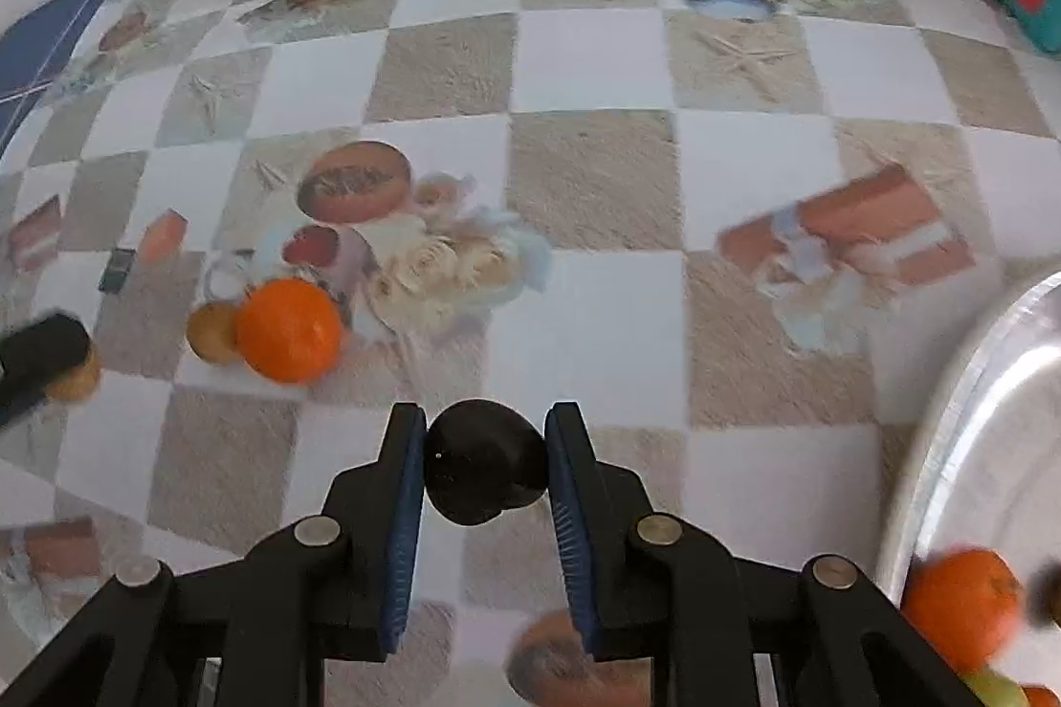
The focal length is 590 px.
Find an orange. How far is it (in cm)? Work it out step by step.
Position in the image: (287, 322)
Endpoints: (285, 383), (291, 279)
Apparent size = sqrt((291 - 285)**2 + (383 - 279)**2) = 104 px
True size ~ 3.6 cm
Distance = focal length * true size / apparent size = 590 * 3.6 / 104 = 20.4 cm
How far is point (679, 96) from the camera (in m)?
0.223
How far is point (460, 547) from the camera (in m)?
0.171
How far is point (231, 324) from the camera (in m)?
0.208
